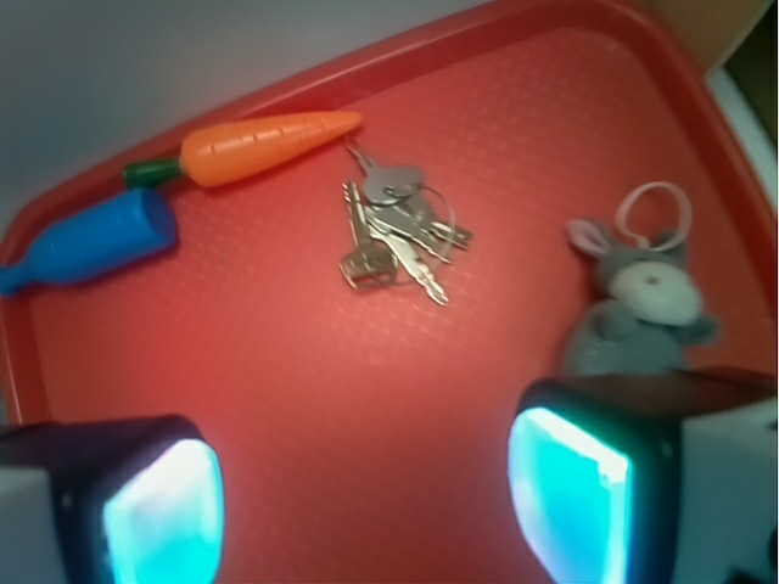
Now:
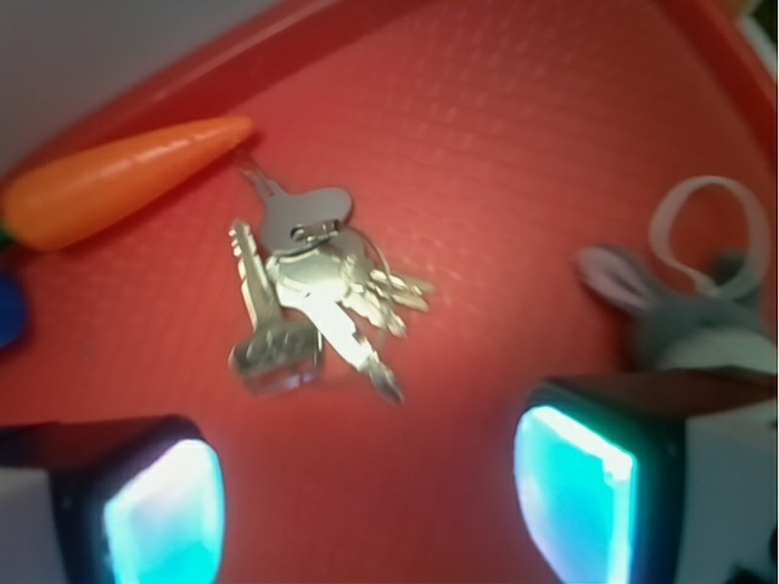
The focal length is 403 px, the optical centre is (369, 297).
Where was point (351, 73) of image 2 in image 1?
[428, 93]
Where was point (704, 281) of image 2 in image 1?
[645, 242]
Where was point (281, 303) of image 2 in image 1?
[371, 235]
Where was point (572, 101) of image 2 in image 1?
[572, 127]
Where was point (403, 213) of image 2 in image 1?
[456, 187]
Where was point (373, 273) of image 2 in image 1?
[433, 222]
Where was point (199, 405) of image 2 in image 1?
[304, 301]
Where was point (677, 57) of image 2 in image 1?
[646, 104]
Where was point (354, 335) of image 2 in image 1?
[418, 260]
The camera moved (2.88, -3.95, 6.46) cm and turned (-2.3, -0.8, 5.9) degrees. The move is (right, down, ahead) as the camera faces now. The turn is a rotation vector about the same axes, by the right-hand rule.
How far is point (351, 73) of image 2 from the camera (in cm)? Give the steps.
In image 1: (428, 93)
Lens distortion: small
With the camera's turn undone = (428, 93) rotated by (2.3, 0.8, -5.9) degrees = (412, 66)
Parallax in x = 412 - 351 = 61 px
Pixels from centre = 412 - 369 = 43 px
Depth = (focal length · move right - pixels from centre · move ahead) / parallax = (403 · 2.88 - 43 · 6.46) / 61 = (1160.64 - 277.78) / 61 = 882.86 / 61 = 14.5 cm
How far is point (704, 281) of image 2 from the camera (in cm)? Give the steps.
In image 1: (645, 242)
Lens distortion: too large to triangulate
Estimated depth ≈ 11.3 cm
